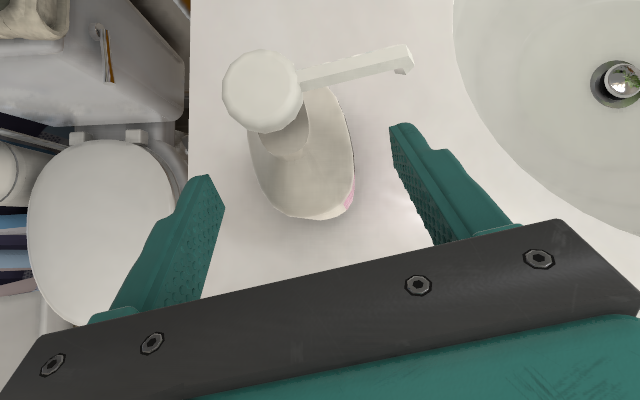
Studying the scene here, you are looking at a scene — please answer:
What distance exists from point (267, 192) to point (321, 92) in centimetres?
5.2

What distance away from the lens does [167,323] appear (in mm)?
66

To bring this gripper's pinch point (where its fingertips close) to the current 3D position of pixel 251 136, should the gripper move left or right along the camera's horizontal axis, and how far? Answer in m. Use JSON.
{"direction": "left", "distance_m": 0.024}

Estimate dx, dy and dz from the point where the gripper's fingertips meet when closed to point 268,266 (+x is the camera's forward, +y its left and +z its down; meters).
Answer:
(0.108, 0.032, 0.065)

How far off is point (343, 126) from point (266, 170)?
4.2 cm

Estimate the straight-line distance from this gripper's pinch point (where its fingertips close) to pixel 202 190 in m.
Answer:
0.044

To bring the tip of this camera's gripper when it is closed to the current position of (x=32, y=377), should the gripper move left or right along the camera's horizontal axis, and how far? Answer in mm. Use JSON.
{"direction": "left", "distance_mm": 47}

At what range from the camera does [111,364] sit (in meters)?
0.062

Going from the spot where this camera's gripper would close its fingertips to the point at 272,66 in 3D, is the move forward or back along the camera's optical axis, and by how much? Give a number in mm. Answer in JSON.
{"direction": "back", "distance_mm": 57}

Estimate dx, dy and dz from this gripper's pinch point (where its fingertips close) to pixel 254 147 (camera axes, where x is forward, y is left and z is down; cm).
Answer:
(0.1, 2.2, -1.0)

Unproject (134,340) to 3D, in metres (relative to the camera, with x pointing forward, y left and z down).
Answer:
(0.065, 0.036, 0.027)

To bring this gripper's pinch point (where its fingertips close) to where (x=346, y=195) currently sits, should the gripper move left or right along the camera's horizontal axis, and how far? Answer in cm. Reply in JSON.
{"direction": "right", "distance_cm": 2.1}

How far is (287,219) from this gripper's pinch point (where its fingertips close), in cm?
11.4

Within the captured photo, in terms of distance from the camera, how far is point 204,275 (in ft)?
0.403

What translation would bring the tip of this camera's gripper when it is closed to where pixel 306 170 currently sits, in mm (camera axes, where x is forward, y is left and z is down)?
(-12, -2, 2)

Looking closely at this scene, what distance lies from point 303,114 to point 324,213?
0.058 metres

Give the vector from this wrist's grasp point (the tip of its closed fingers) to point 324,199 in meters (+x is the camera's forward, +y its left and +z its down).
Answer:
(0.001, -0.010, 0.014)

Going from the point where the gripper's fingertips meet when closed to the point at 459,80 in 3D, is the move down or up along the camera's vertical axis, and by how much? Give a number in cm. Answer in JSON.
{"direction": "up", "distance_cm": 7.7}

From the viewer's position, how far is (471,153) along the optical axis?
25.0cm

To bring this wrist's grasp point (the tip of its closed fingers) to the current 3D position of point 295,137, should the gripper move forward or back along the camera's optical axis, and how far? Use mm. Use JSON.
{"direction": "back", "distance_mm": 28}
